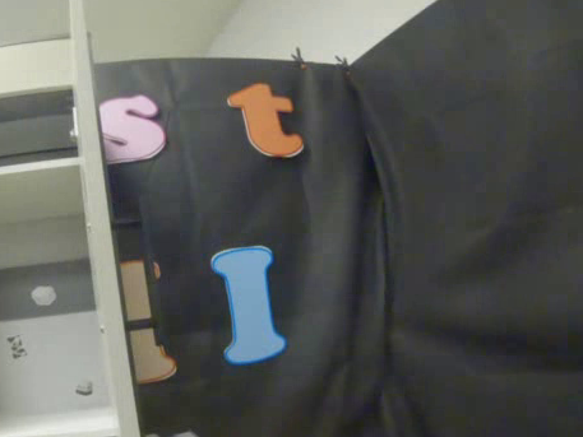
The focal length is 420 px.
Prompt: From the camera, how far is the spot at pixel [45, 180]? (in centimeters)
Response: 59.5 cm.

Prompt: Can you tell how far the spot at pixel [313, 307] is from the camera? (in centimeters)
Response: Roughly 103.6 cm.

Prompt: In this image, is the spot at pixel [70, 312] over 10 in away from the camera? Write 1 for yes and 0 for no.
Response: 1

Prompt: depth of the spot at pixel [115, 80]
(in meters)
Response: That's 1.042 m.

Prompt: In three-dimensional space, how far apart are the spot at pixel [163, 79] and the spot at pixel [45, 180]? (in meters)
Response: About 0.642 m.

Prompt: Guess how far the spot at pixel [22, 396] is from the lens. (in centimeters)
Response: About 60.4 cm from the camera.

